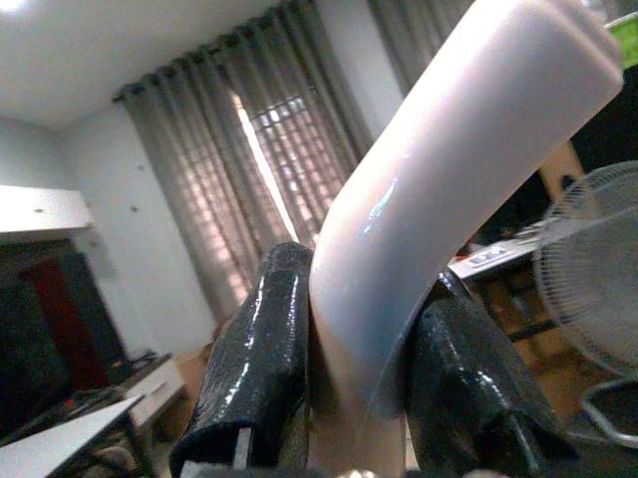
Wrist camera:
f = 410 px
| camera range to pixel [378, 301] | 2.6 inches |
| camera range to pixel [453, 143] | 2.4 inches |
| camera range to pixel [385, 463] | 3.0 inches |
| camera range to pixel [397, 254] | 2.5 inches |
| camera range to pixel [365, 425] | 2.8 inches |
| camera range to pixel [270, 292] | 2.6 inches |
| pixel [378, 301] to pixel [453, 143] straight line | 1.1 inches |
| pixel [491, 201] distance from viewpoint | 2.6 inches |
